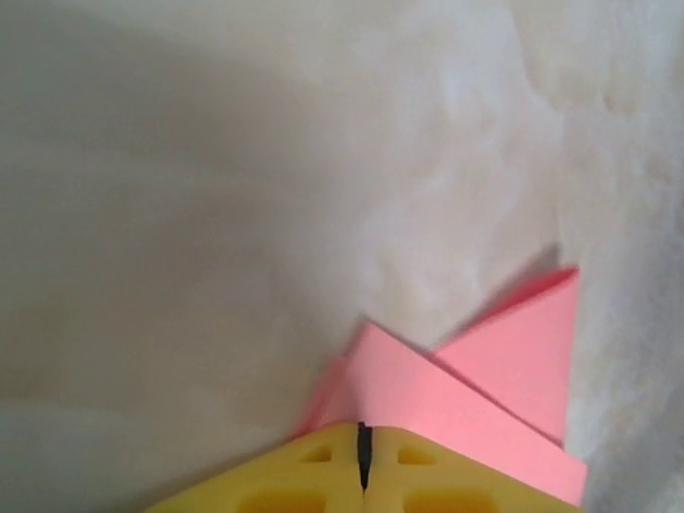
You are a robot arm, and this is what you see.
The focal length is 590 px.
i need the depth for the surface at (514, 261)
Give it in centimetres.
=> It's roughly 11.9 cm from the lens.
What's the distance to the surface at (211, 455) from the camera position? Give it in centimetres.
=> That's 7.8 cm.
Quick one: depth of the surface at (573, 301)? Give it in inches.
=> Estimated at 5.5 in.
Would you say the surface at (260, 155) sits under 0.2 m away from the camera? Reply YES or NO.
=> YES
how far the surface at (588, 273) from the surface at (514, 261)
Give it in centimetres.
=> Around 3.8 cm, point to point.
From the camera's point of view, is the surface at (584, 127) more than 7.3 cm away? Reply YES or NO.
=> YES
